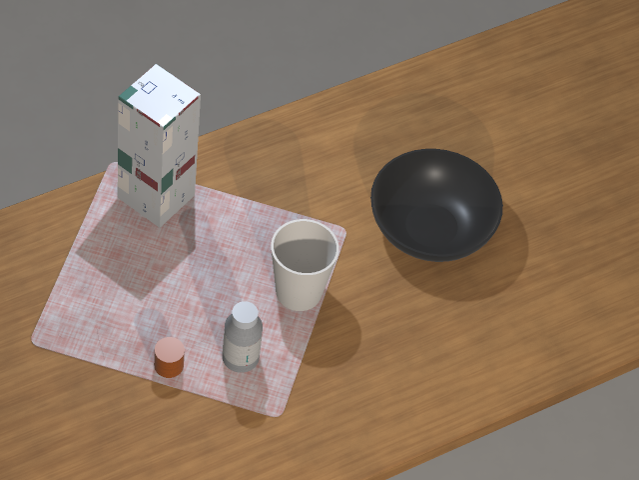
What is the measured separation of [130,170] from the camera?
2535 millimetres

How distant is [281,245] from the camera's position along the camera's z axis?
250.0cm

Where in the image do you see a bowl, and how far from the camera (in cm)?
(436, 204), 263.6 cm

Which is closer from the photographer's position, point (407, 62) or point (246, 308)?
point (246, 308)

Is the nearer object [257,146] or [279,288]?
[279,288]

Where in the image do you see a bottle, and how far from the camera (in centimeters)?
(242, 338), 241.4 centimeters

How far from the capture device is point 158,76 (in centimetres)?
245.9

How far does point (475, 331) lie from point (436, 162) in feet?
0.77

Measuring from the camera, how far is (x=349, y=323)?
252.6cm

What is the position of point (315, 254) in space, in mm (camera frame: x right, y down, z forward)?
(-5, 18, 2525)

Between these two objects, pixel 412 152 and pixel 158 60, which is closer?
pixel 412 152

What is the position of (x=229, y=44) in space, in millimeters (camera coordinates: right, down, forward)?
(-168, -362, 3856)

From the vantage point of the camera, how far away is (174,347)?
244.3 centimetres

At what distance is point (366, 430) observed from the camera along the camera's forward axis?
8.013 ft

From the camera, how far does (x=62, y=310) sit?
2.50 meters

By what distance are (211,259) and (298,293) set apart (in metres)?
0.14

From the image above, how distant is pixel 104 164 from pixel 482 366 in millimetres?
1332

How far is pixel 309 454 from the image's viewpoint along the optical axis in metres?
2.42

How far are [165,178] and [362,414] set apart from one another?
1.215ft
